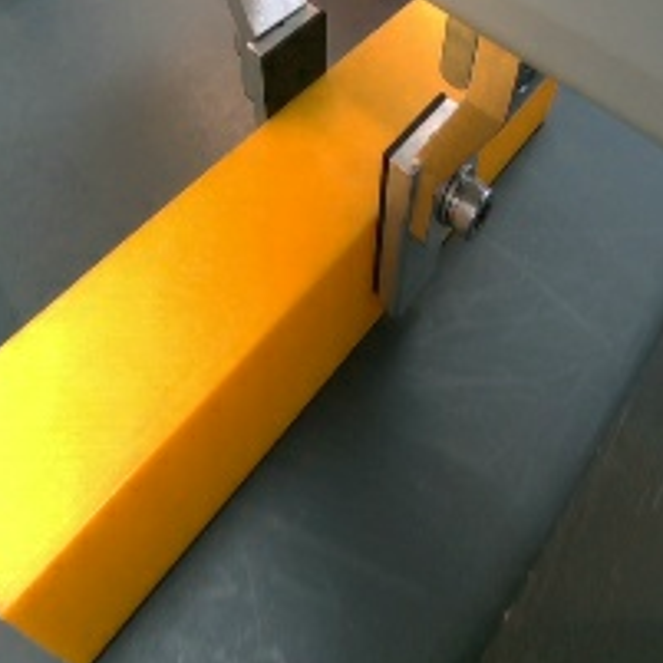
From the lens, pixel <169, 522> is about 10.8 centimetres away.
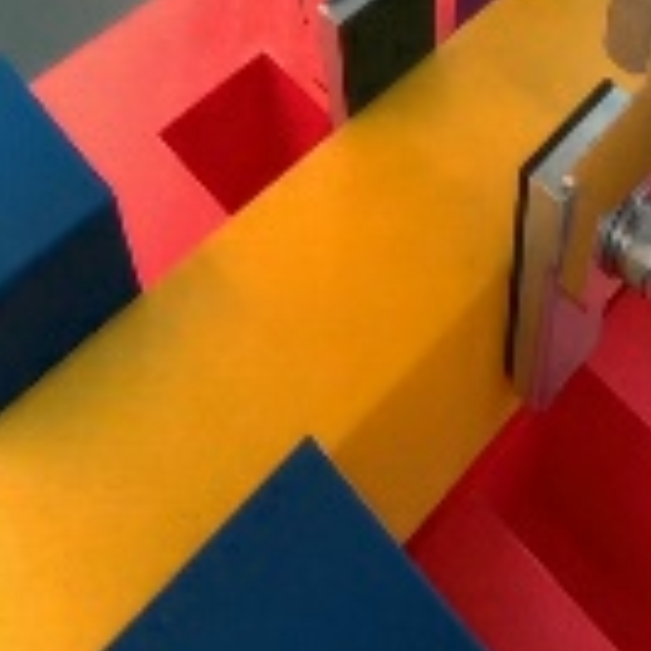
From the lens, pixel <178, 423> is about 10.6 centimetres away.
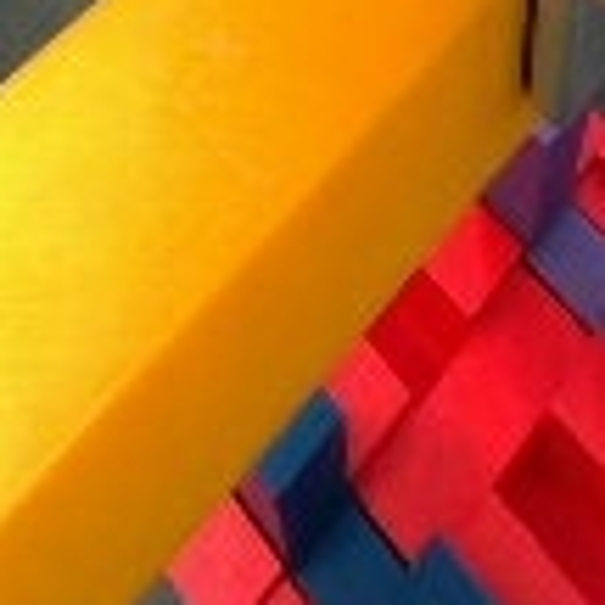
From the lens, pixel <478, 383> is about 35.3 centimetres away.
